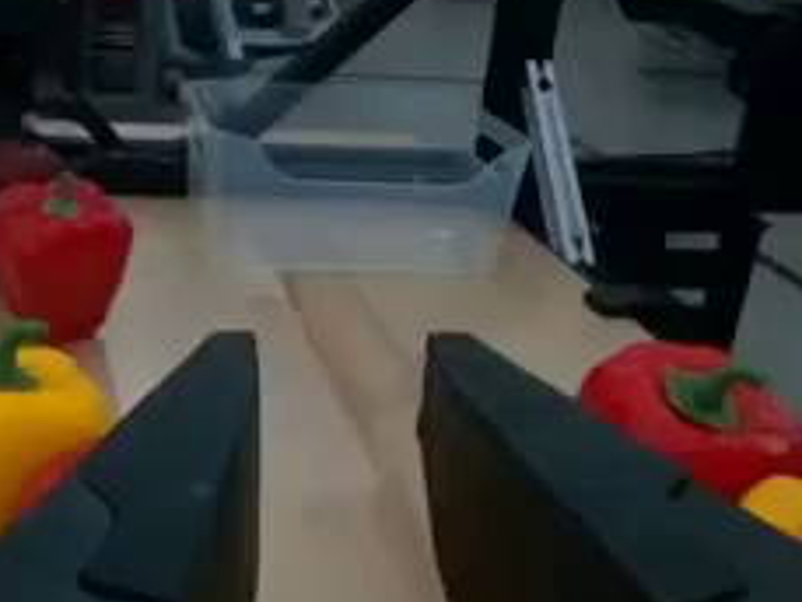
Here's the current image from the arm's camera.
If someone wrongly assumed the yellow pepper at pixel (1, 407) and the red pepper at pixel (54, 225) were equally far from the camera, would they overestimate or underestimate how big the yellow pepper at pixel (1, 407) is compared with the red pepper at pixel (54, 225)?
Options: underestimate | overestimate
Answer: overestimate
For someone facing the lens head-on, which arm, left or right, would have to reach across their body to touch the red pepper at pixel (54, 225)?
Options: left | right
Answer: left
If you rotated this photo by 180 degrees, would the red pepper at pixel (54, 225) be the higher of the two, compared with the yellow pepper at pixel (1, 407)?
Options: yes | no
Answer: no
